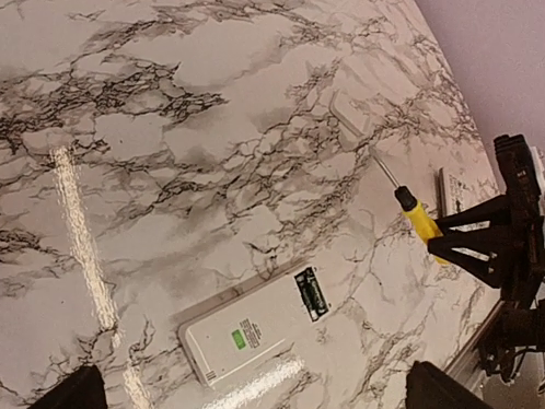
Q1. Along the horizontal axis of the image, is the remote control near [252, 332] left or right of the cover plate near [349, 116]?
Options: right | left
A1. left

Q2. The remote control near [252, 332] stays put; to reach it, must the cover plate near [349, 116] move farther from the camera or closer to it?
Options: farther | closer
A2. closer

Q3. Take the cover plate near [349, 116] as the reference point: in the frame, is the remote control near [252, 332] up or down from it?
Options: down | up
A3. down

